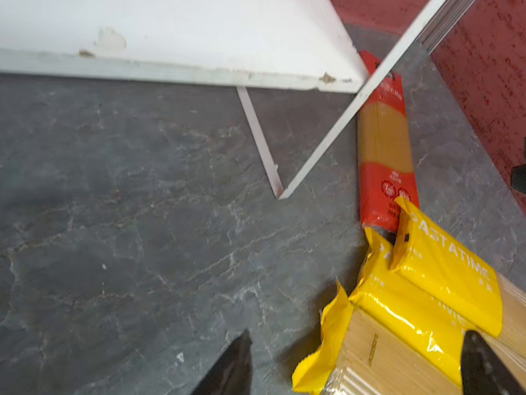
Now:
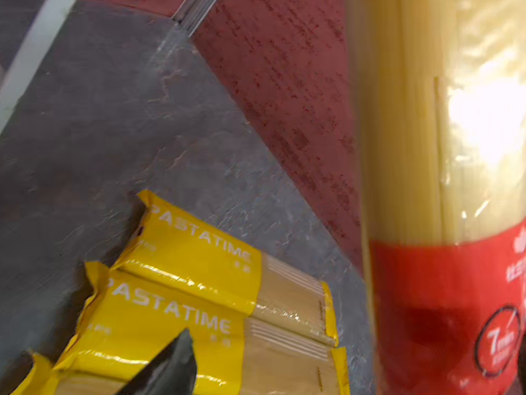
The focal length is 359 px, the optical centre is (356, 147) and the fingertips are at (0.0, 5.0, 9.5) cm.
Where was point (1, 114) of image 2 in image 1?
[361, 99]
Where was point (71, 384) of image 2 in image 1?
[359, 314]
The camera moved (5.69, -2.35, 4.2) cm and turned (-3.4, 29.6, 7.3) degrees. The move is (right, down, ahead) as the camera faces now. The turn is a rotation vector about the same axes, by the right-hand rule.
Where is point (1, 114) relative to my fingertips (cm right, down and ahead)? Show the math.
In image 1: (361, 99)
Lens distortion: small
With the camera's turn undone = (361, 99) rotated by (3.4, -29.6, -7.3) degrees = (149, 81)
Parallax in x = 149 - 1 = 148 px
Pixels from centre = 149 - 356 = -207 px
Depth = (focal length * move right - pixels from centre * move ahead) / parallax = (359 * 5.69 - (-207) * 4.2) / 148 = (2042.71 - (-869.4)) / 148 = 2912.11 / 148 = 19.7 cm
Right of the camera ~ -19.6 cm
Down from the camera ~ -1.7 cm
Offset = (right, down, depth) - fingertips = (-19.6, -1.7, 19.7) - (0.0, 5.0, 9.5) = (-19.6, -6.7, 10.2) cm
Is that point where the fingertips would close? no
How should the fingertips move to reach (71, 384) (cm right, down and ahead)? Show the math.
In image 1: (359, 314)
Lens distortion: small
With the camera's turn undone = (359, 314) rotated by (3.4, -29.6, -7.3) degrees = (183, 318)
Parallax in x = 183 - 71 = 112 px
Pixels from centre = 183 - 356 = -173 px
Depth = (focal length * move right - pixels from centre * move ahead) / parallax = (359 * 5.69 - (-173) * 4.2) / 112 = (2042.71 - (-726.6)) / 112 = 2769.31 / 112 = 24.7 cm
Right of the camera ~ -19.7 cm
Down from the camera ~ 15.3 cm
Offset = (right, down, depth) - fingertips = (-19.7, 15.3, 24.7) - (0.0, 5.0, 9.5) = (-19.7, 10.3, 15.2) cm
Is that point where the fingertips would close? no
